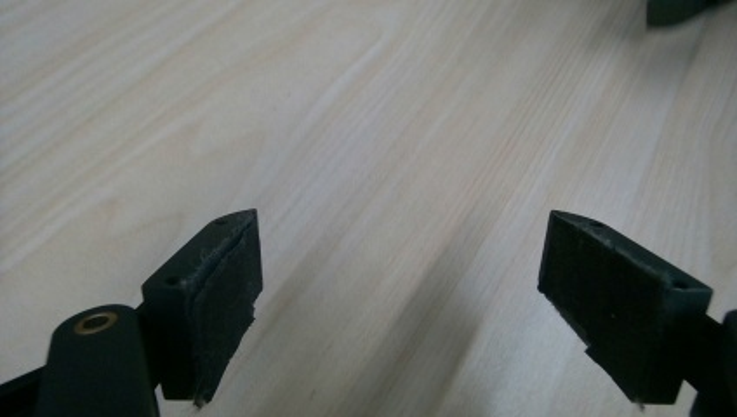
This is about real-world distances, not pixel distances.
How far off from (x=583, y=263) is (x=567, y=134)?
0.307 feet

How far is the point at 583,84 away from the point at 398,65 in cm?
8.4

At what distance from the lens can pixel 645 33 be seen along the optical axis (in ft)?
0.61

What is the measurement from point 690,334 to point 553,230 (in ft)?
0.11

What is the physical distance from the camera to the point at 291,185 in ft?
0.45

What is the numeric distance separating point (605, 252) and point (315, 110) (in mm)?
112

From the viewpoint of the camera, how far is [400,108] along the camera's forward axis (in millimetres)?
154

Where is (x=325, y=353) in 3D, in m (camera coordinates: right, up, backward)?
(-0.013, -0.045, -0.116)

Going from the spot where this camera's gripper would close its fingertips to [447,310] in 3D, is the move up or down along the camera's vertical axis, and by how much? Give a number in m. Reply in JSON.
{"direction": "down", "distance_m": 0.026}

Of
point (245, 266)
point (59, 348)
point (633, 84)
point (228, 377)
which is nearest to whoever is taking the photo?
point (59, 348)

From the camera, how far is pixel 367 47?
16.6 centimetres

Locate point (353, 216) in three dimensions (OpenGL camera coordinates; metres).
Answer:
(-0.005, -0.003, -0.134)

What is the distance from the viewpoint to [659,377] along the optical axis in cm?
6.7

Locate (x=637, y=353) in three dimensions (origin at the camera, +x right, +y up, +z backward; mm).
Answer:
(50, -27, -69)

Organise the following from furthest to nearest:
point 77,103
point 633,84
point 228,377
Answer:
point 633,84 → point 77,103 → point 228,377

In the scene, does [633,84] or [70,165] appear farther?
[633,84]

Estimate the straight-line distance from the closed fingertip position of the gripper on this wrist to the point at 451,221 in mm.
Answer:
31

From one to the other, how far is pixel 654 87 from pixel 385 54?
0.13 meters

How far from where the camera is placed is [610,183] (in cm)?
15.0

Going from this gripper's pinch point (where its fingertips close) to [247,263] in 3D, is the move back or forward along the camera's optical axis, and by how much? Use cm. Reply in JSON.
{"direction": "back", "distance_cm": 2.6}

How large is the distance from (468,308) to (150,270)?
104mm

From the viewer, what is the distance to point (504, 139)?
153 mm

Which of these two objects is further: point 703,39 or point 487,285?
point 703,39

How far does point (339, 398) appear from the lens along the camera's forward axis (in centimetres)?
11.1

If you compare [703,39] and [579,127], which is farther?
[703,39]

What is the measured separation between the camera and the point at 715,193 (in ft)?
0.50

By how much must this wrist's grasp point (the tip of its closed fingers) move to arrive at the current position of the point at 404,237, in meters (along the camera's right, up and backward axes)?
(0.003, -0.002, -0.019)
